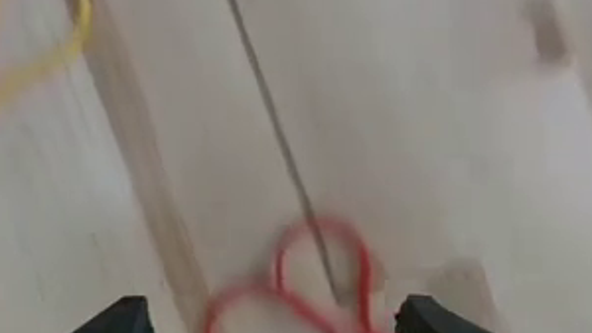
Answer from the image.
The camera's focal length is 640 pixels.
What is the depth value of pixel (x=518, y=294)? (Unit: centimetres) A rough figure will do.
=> 19 centimetres
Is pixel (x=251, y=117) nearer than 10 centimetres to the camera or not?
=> no
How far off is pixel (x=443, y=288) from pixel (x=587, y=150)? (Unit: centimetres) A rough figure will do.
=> 6 centimetres
